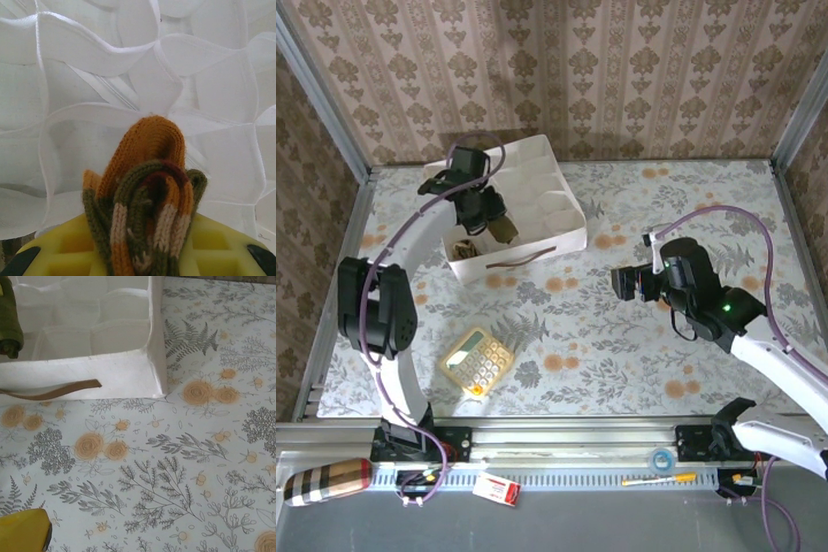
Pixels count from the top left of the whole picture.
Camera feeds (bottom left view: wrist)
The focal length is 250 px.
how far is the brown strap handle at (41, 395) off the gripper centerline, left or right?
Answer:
Estimate: 17.3 centimeters left.
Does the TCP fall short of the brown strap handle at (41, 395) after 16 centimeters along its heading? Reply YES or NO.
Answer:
YES
